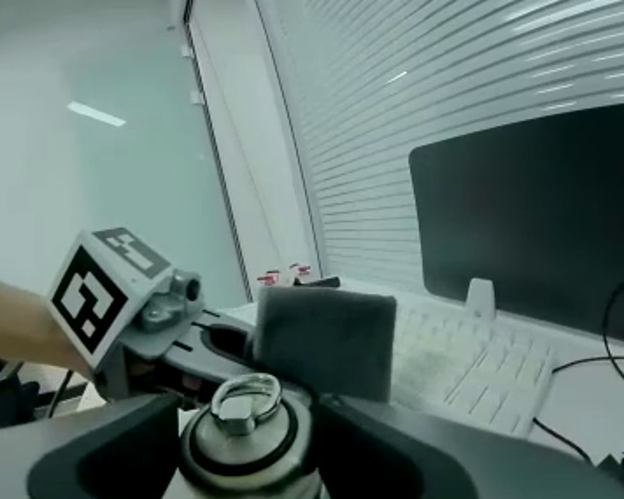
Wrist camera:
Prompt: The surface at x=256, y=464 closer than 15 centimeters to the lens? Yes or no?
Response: yes

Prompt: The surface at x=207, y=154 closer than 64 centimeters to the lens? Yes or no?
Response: no

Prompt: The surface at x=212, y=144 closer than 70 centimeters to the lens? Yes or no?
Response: no

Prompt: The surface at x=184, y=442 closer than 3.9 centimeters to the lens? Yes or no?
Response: no

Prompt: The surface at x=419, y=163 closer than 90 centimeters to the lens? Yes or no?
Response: yes

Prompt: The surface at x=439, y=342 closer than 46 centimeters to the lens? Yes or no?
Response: yes

